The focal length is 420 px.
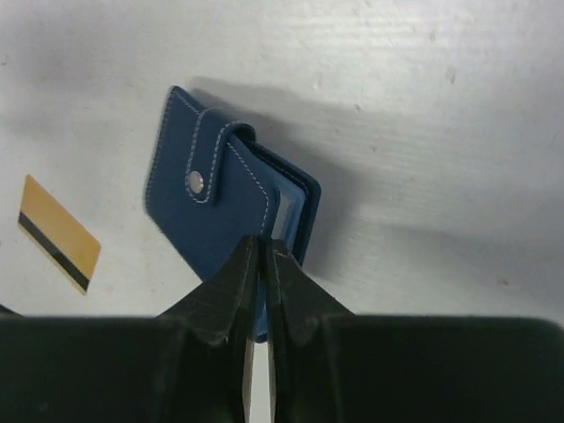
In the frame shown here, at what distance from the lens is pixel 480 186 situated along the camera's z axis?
0.522ft

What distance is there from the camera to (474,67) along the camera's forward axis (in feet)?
0.49

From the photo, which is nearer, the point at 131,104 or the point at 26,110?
the point at 131,104

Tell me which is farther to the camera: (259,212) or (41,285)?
(41,285)

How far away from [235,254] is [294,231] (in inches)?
1.70

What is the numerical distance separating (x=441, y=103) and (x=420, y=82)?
0.01m

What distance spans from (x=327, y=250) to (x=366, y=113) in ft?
0.21

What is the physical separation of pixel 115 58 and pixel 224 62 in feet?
0.24

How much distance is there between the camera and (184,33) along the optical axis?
0.20 metres

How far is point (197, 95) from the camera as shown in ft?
0.69

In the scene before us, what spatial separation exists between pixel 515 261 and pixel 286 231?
3.43 inches

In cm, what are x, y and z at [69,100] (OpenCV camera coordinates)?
(-13.3, -6.9, 25.6)

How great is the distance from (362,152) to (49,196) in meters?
0.23

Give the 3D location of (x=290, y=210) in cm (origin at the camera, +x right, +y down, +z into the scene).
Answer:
(0.3, 0.0, 16.0)

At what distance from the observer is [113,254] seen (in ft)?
0.91

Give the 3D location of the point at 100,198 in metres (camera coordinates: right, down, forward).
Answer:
(-0.117, -0.009, 0.267)

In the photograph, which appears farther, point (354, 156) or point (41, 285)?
point (41, 285)

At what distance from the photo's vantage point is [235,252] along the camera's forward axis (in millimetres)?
126

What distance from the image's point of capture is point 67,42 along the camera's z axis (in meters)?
0.24

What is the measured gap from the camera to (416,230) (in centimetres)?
17.6

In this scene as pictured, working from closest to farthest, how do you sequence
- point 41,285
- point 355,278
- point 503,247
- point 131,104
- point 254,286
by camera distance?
point 254,286
point 503,247
point 355,278
point 131,104
point 41,285

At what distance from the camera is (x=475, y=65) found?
0.15m

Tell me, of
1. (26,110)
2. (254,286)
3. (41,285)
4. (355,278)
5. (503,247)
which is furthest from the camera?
(41,285)
